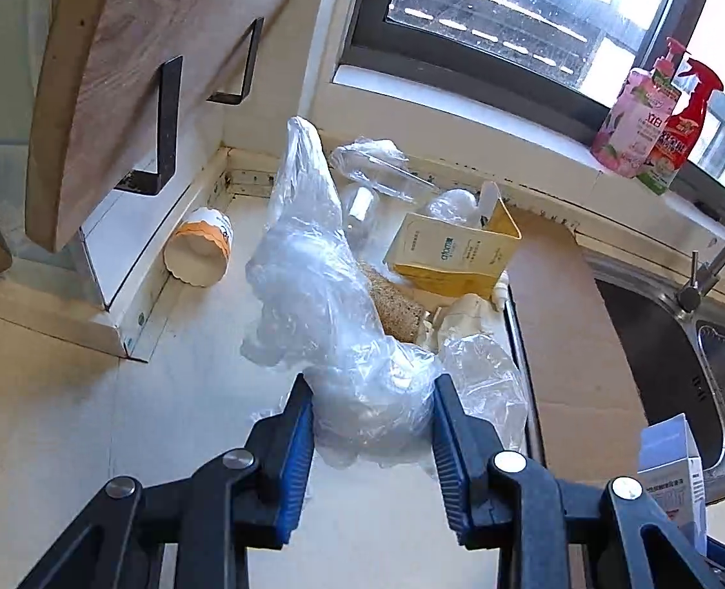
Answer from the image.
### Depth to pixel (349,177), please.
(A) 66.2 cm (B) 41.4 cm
(B)

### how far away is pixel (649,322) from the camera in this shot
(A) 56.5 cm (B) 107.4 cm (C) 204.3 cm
(A)

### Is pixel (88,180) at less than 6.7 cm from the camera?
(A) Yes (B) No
(B)

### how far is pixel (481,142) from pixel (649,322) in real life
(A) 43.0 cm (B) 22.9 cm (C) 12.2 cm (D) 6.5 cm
(A)

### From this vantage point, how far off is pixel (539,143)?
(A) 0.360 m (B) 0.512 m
(B)

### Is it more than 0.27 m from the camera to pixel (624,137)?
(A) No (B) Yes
(B)

